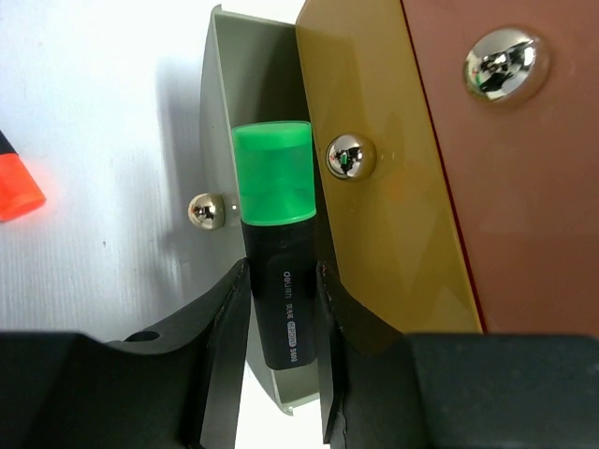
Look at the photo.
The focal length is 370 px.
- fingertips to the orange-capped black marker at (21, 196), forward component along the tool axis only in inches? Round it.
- The orange-capped black marker at (21, 196) is 3 in ahead.
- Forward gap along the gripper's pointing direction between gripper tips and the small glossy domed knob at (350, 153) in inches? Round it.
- Around 2 in to go.
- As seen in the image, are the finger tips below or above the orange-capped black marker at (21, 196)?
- The finger tips appear below the orange-capped black marker at (21, 196) in the image.
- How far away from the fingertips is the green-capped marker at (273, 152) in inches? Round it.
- Close to 2 in.
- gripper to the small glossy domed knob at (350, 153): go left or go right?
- The small glossy domed knob at (350, 153)? right.
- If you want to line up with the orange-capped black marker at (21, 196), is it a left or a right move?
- Confirmed: left.
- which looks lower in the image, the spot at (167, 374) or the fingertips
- In the image, the spot at (167, 374) appears lower than the fingertips.
